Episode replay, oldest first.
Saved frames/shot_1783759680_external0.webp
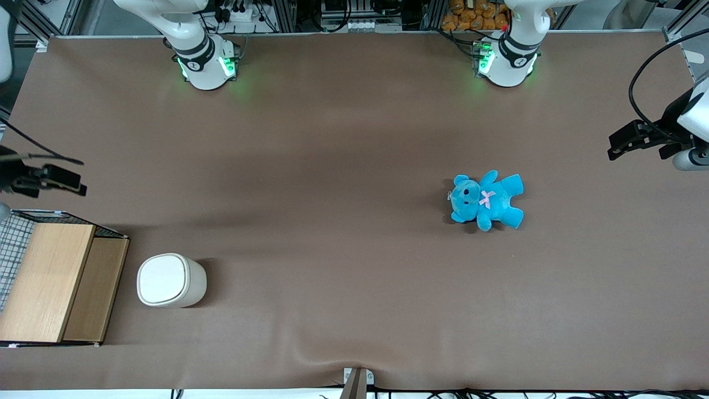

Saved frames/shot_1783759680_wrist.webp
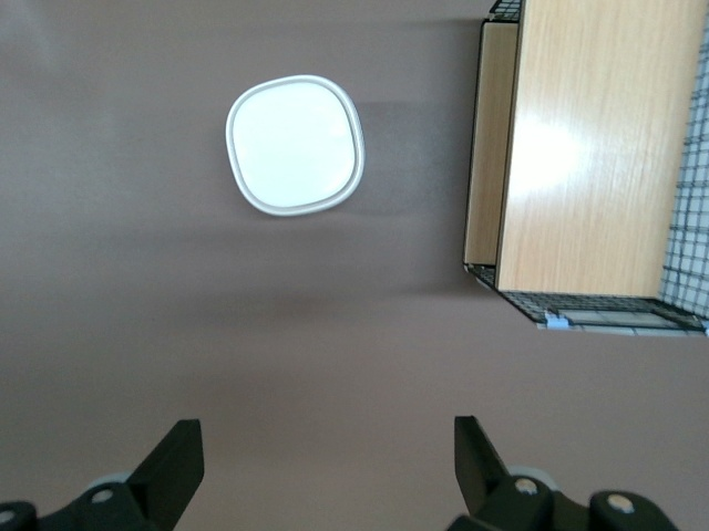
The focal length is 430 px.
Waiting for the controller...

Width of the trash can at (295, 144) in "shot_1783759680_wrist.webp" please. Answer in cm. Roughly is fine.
Approx. 13 centimeters.
